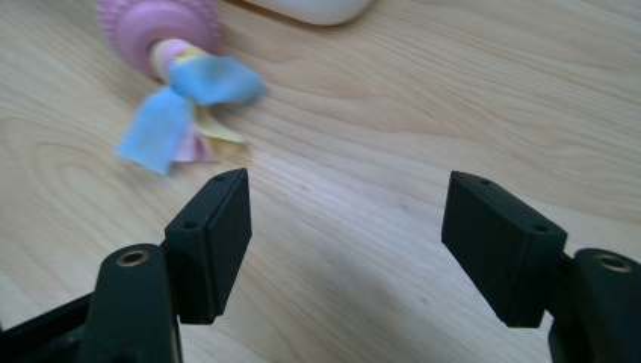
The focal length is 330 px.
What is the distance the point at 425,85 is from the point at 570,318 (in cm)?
14.8

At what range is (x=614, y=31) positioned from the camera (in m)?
0.21

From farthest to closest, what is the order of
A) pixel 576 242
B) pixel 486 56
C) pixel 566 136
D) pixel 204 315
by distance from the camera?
1. pixel 486 56
2. pixel 566 136
3. pixel 576 242
4. pixel 204 315

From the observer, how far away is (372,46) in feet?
0.66

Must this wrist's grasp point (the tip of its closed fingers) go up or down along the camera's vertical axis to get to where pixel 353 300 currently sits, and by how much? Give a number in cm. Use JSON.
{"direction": "down", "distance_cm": 4.1}

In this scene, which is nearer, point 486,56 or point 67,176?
point 67,176

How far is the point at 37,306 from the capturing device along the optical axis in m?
0.13

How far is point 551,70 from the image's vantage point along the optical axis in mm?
192

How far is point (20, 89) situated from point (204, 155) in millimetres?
125

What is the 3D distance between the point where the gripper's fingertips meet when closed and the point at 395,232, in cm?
4.4

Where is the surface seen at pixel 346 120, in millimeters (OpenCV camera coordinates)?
(14, -32, 174)

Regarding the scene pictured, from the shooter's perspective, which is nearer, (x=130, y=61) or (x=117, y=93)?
(x=130, y=61)

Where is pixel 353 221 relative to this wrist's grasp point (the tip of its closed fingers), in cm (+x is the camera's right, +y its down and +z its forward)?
(0.6, 1.2, 3.5)

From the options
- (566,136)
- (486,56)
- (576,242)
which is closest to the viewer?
(576,242)

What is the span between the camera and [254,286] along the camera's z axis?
0.441 feet

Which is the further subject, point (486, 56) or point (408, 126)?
point (486, 56)

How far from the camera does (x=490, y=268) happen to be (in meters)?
0.08

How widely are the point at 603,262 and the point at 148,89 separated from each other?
206 mm

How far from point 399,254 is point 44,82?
0.22m

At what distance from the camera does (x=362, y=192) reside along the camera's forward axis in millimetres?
154

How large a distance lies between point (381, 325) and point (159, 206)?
11.0 cm

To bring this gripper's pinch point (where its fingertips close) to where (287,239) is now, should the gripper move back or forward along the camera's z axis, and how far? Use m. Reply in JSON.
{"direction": "forward", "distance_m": 0.031}

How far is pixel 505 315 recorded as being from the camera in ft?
0.24

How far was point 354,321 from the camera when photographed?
0.13 meters

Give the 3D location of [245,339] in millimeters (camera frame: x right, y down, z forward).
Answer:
(-28, 60, 125)

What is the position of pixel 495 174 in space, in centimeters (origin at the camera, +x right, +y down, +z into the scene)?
(8.5, -0.3, 15.9)

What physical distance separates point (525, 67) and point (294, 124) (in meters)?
0.14
